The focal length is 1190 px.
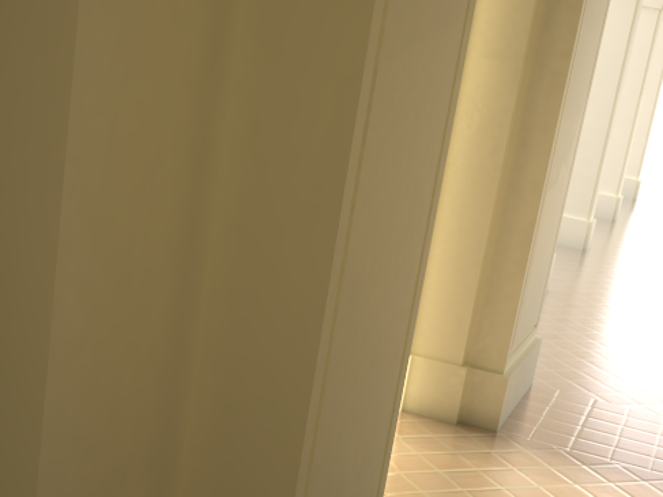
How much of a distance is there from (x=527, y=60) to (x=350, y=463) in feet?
13.7

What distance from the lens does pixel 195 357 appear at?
4326 mm

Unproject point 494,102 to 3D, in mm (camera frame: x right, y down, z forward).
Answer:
(1117, -979, 8274)

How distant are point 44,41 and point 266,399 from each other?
5.12 ft

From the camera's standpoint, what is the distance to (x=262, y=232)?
4.18m

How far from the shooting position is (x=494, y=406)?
8.60 m

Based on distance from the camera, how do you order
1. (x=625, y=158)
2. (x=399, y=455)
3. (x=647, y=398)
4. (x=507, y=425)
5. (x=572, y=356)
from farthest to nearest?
(x=625, y=158)
(x=572, y=356)
(x=647, y=398)
(x=507, y=425)
(x=399, y=455)

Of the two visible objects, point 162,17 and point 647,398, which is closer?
point 162,17

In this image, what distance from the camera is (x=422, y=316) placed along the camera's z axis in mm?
8649

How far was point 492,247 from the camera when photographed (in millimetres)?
8509

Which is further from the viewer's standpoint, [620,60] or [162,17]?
[620,60]

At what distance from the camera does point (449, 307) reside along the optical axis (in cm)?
856

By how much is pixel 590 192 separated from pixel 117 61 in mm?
14409

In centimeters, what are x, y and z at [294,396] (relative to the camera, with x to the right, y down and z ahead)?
(-13, 53, 422)

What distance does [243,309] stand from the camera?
424 centimetres

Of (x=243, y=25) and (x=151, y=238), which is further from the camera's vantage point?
(x=243, y=25)

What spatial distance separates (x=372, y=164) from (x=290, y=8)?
60cm

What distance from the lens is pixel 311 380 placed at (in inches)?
165

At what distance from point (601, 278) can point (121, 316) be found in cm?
1234

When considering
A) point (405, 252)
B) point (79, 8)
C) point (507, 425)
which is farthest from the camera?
point (507, 425)

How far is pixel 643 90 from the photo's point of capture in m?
20.5

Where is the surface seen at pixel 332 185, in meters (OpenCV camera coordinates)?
(0.01, -0.20, 4.07)

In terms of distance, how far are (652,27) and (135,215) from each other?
59.0 ft
